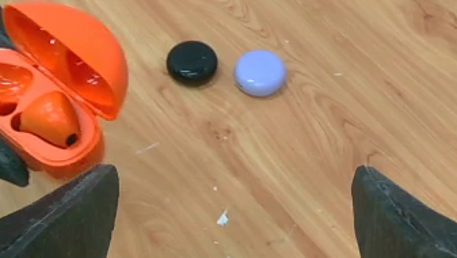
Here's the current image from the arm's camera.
### If the orange earbud at 50,120 were pushed to the right in the image, would it end up nearer the photo's centre?
a. no
b. yes
b

### Sweeping upward from the bottom border of the picture, would the black disc be reached after the orange earbud at 50,120?
a. yes
b. no
a

### In a Cartesian frame with y pointing up over the image, would subtracting the y of the black disc from the y of the orange earbud at 50,120 give a positive or negative number?
a. negative
b. positive
a

